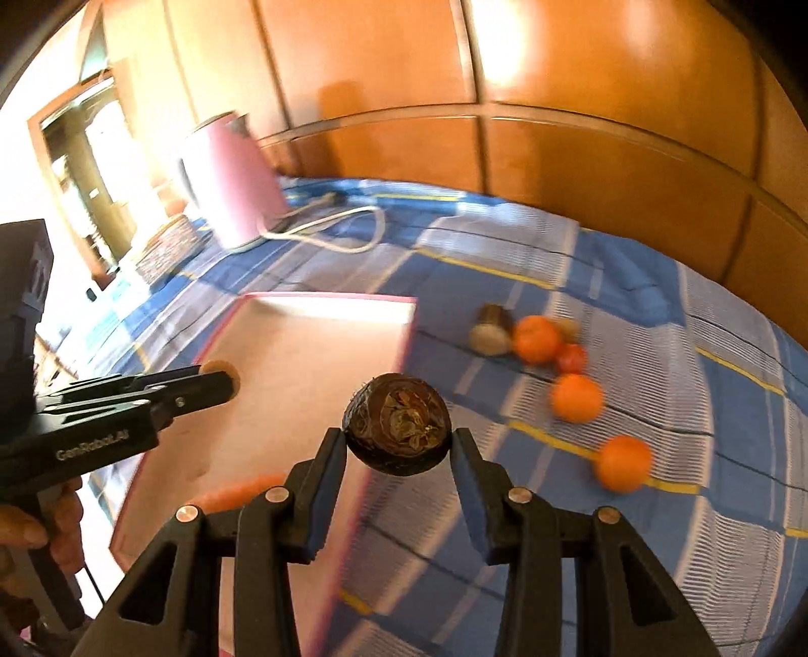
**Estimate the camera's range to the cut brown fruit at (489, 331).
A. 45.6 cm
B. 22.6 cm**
B

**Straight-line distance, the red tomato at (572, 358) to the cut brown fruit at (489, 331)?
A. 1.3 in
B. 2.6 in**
B

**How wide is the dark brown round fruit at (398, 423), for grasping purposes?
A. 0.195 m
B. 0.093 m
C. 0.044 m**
C

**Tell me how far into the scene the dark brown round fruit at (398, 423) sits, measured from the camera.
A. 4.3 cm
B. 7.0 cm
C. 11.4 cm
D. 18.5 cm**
C

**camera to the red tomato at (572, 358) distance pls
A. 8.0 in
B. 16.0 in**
A

